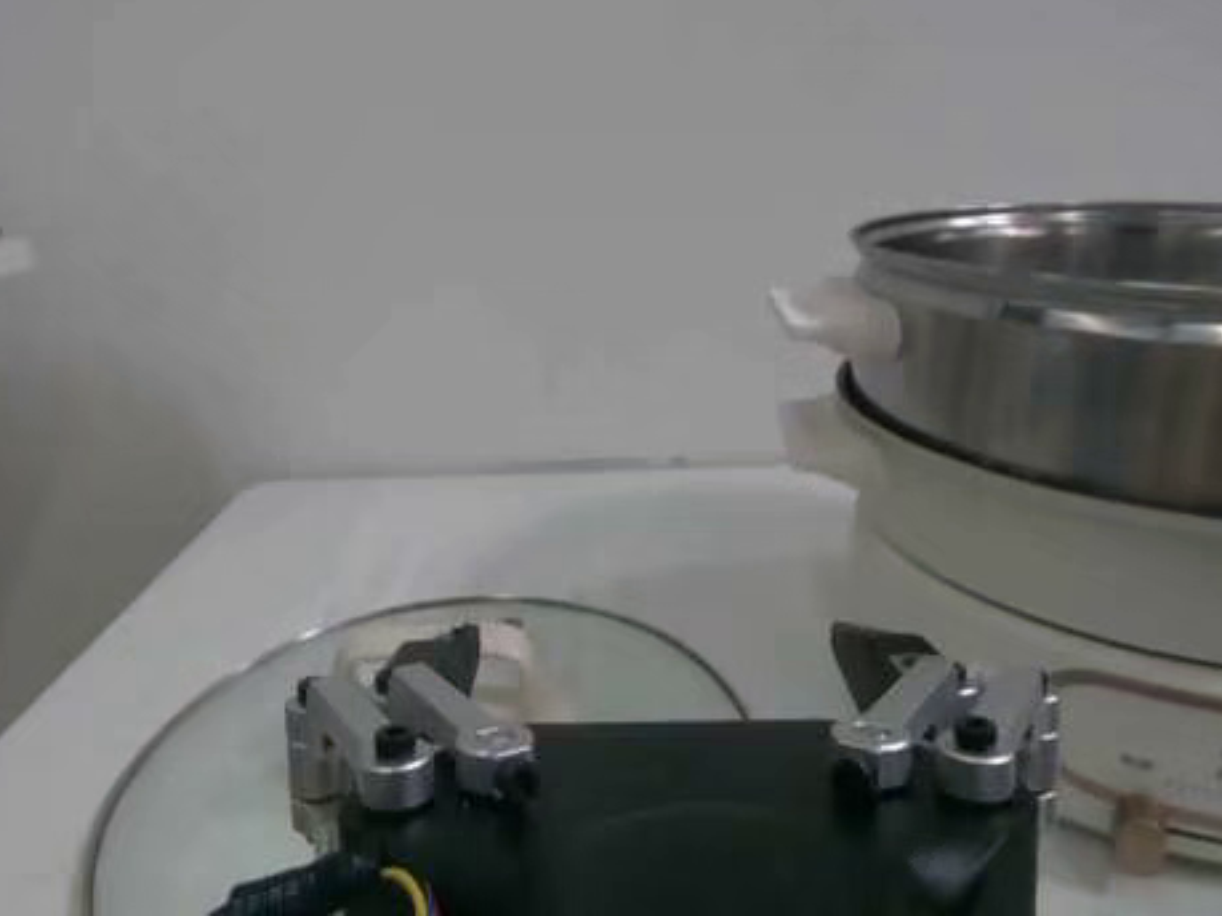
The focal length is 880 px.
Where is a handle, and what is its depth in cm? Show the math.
Location: (826, 312)
Endpoints: (778, 318), (898, 318)
Size in the image = 898 - 778 = 120 px
True size ≈ 4.8 cm
Distance from the camera = focal length * true size / size in the image = 880 * 4.8 / 120 = 35.2 cm
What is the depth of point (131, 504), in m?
0.745
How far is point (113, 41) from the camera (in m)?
0.626
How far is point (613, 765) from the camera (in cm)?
16.0
